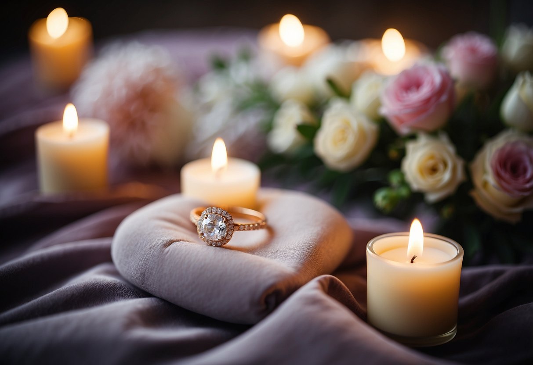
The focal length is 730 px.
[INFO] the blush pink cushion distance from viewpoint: 24 centimeters
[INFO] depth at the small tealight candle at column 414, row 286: 24 centimeters
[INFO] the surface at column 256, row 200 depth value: 31 centimeters
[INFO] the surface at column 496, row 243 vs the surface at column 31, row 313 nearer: the surface at column 31, row 313
